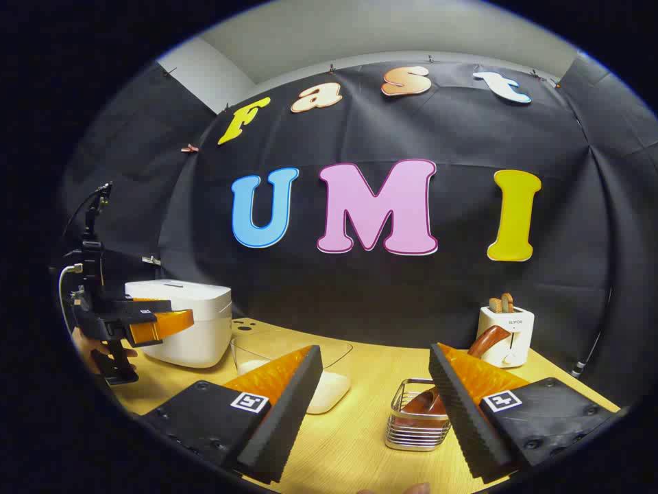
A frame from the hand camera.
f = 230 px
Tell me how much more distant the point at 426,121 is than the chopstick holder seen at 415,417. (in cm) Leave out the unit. 41.5
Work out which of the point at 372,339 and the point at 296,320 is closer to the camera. point at 372,339
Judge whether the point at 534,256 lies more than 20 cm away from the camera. yes
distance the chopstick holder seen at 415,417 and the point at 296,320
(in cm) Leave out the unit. 64.8
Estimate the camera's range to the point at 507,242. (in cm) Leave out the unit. 46.3
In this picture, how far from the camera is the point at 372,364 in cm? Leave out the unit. 50.4
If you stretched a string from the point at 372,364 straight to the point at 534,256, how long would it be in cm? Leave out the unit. 58.7
